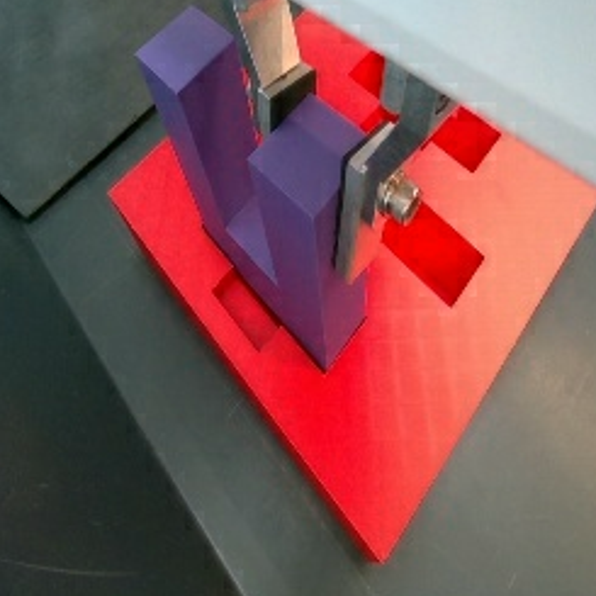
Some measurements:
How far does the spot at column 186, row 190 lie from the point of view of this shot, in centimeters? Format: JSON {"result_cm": 24.4}
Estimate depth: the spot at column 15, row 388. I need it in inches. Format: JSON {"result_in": 7.2}
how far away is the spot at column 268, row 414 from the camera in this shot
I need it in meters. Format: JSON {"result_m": 0.196}
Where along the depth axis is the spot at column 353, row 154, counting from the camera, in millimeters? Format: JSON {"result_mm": 119}
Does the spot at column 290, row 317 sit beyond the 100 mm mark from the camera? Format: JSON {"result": true}
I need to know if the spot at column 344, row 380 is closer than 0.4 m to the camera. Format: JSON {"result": true}
